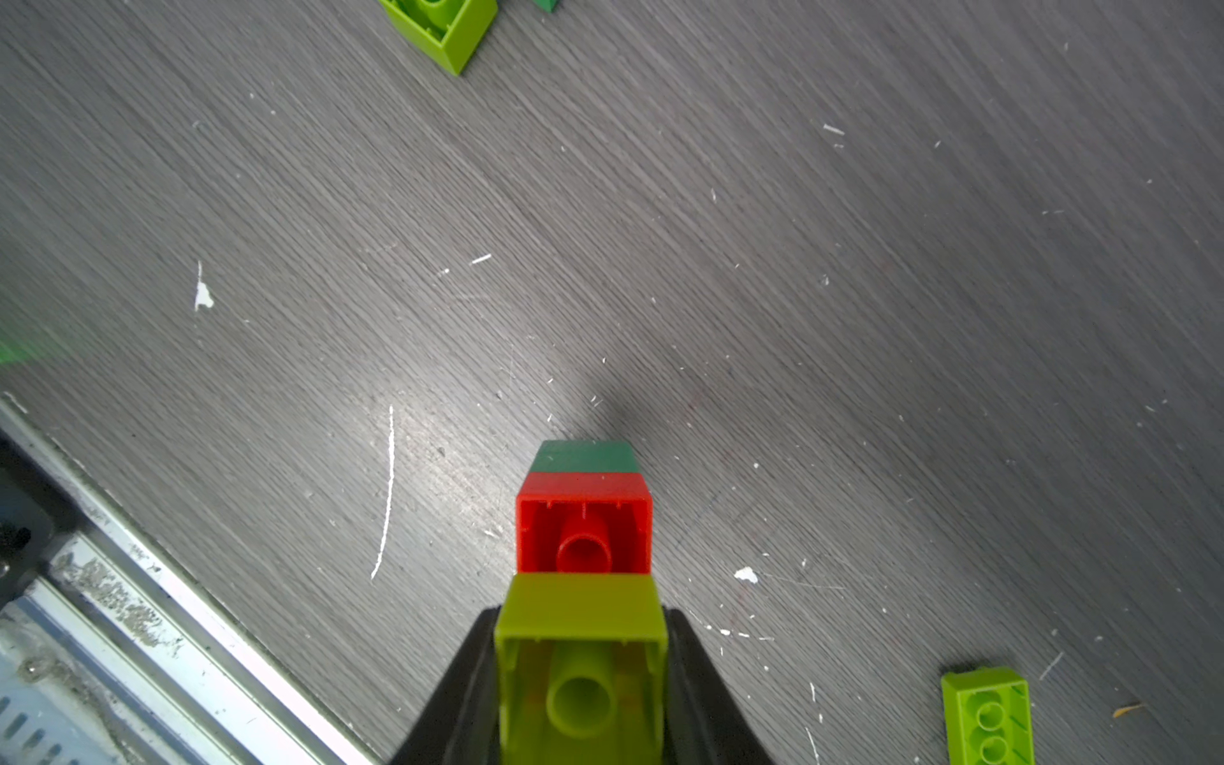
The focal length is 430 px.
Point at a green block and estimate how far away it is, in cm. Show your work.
Pixel: (580, 633)
Endpoints: (498, 669), (665, 669)
Span in the image = 665 − 498 = 167 px
True span ≈ 2.9 cm
Depth = focal length × true span / span in the image = 430 × 2.9 / 167 = 7.5 cm
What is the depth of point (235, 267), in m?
0.19
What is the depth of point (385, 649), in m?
0.21
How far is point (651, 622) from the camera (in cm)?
7.8
